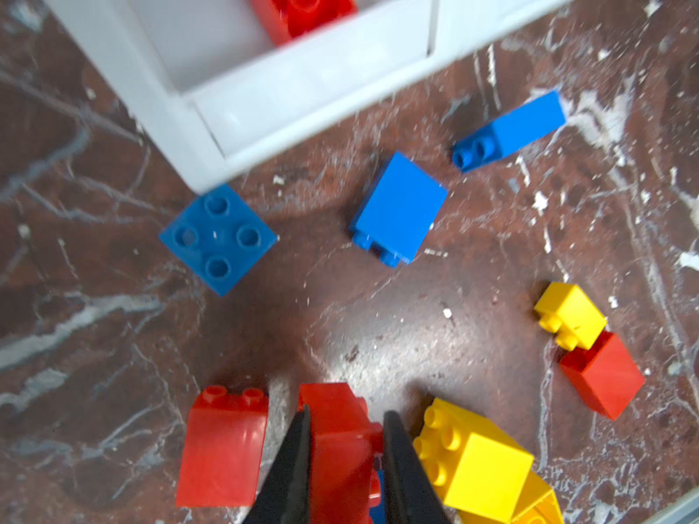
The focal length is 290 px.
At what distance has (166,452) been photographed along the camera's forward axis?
13.4 cm

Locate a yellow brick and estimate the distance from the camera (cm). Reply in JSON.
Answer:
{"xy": [475, 467], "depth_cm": 13.4}

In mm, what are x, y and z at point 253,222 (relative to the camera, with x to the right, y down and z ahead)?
(-39, -15, 120)

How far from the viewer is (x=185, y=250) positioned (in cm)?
11.4

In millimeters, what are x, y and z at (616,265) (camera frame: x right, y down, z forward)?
(171, 2, 189)

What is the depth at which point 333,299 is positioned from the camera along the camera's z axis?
0.15 m

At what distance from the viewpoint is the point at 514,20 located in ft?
0.42

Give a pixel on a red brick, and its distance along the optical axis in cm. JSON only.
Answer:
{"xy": [339, 446], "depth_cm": 8.1}

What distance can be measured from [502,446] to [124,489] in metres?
0.17

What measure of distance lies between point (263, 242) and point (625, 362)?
213mm

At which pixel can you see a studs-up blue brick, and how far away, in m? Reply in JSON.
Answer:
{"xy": [219, 238], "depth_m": 0.116}

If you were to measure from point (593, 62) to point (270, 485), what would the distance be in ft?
0.83

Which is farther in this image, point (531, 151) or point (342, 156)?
point (531, 151)

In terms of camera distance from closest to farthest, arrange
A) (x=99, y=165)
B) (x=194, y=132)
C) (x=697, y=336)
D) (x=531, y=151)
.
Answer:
(x=194, y=132)
(x=99, y=165)
(x=531, y=151)
(x=697, y=336)

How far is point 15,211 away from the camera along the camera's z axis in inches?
4.60

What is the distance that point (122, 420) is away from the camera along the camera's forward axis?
0.13 m

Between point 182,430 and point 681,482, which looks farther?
point 681,482

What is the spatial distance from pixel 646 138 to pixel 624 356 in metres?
0.13

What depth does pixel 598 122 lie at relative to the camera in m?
0.18

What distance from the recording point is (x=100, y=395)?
127 mm
